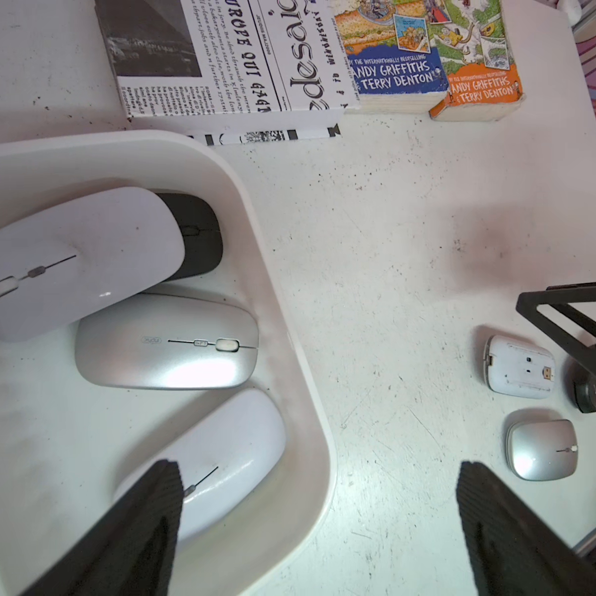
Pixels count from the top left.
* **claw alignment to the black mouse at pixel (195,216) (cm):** 9.6 left, 2.6 up
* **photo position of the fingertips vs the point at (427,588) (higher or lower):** higher
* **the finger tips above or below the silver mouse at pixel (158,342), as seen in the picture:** below
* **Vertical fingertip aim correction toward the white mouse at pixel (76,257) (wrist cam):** up
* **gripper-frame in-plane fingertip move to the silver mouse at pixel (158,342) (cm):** 11.0 left, 3.4 down
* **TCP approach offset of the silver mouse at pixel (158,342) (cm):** 11.4
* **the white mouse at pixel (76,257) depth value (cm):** 18.7
